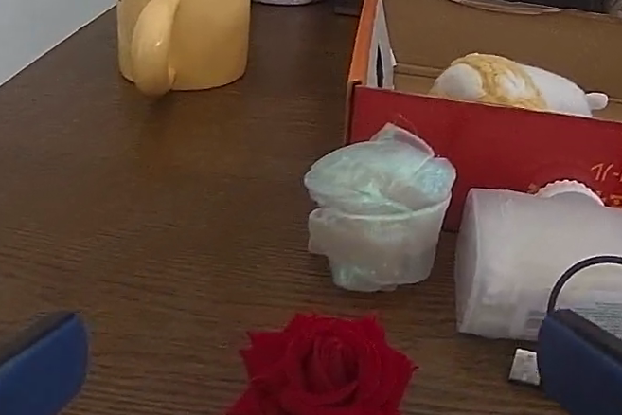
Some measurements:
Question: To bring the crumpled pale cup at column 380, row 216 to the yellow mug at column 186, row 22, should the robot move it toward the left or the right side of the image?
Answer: left

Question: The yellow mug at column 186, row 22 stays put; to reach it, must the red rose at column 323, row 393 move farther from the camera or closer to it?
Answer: farther

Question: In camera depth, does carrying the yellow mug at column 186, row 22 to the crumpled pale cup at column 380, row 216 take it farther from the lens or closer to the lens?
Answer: closer

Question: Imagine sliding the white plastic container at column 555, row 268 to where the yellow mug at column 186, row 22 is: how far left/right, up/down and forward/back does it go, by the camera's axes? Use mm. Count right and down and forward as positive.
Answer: (-175, -127, 205)

